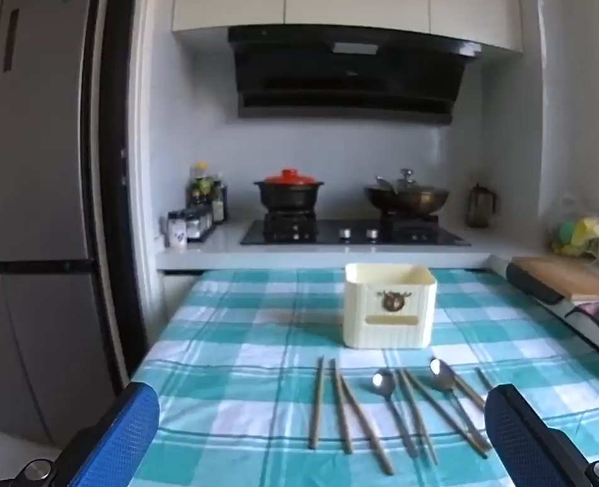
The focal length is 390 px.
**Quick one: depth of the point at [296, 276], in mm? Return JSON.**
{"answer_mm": 1092}

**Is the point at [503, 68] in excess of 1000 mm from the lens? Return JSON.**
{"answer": true}

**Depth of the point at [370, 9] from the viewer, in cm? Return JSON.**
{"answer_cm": 114.5}

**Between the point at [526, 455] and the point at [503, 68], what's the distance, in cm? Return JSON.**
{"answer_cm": 167.7}

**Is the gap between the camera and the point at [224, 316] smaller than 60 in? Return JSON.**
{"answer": true}

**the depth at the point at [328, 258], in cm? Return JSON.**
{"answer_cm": 113.2}

